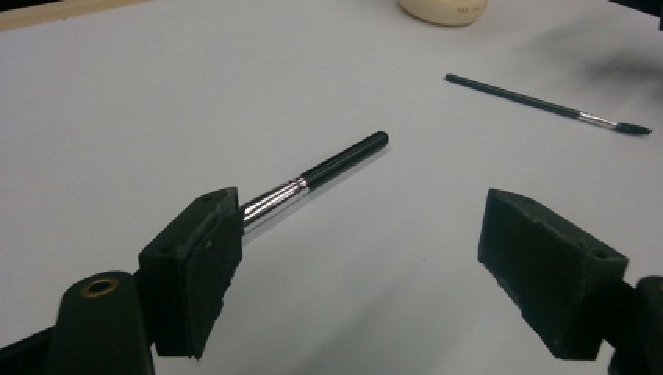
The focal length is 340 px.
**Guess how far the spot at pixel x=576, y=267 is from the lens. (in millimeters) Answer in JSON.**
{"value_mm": 66}

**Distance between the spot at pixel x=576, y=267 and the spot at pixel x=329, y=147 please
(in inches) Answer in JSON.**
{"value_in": 7.2}

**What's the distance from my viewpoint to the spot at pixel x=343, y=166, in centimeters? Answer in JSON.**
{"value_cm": 22.2}

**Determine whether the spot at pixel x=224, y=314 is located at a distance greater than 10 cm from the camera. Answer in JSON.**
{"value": true}

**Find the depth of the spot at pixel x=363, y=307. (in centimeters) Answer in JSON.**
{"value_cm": 16.8}

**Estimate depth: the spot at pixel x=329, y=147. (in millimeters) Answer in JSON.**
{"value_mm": 237}

